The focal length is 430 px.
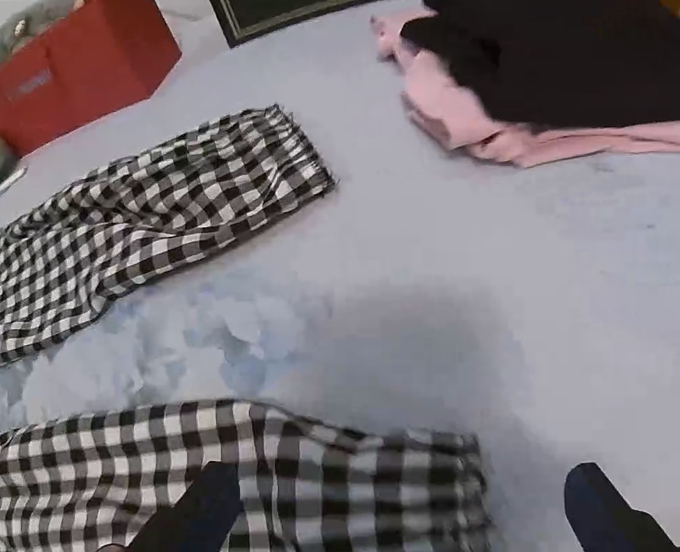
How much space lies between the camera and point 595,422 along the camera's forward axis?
15.4cm

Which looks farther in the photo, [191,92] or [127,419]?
[191,92]

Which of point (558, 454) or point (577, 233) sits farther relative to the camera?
point (577, 233)

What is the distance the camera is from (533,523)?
0.457 feet

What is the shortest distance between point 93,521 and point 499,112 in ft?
1.039

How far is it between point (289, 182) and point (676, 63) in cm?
27.7

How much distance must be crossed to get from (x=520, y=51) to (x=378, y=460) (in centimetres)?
22.7

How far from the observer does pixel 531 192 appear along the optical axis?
0.746 feet

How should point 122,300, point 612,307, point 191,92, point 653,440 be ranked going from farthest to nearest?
point 191,92, point 122,300, point 612,307, point 653,440

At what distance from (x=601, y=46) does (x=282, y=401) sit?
0.939 ft

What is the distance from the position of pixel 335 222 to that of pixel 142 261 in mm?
121

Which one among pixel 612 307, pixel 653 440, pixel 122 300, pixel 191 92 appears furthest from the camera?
pixel 191 92

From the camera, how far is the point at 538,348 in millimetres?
179

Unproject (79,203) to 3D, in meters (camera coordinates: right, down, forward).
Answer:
(-0.204, -0.063, 0.285)

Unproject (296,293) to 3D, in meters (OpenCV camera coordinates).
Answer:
(-0.023, 0.009, 0.228)

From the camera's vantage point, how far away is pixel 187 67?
438 mm

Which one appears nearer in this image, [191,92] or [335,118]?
[335,118]

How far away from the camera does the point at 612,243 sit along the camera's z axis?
0.649 feet

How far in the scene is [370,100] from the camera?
0.307 m

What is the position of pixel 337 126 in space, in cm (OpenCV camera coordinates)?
(-0.4, -10.9, 29.7)

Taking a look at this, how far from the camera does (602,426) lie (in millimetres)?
152

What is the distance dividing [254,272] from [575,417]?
0.184m

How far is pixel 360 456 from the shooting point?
164 mm
